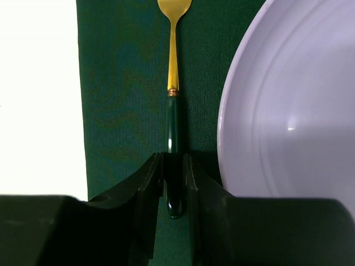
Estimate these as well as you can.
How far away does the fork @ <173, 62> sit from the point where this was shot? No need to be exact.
6 inches.

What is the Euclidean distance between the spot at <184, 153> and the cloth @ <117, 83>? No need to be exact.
3 inches.

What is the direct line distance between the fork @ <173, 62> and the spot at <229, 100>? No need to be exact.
2 inches.

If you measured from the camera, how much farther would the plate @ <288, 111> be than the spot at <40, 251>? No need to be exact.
3 inches.

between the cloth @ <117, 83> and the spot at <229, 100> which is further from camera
The cloth @ <117, 83>.

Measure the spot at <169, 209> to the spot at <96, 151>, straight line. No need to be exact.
6 inches.

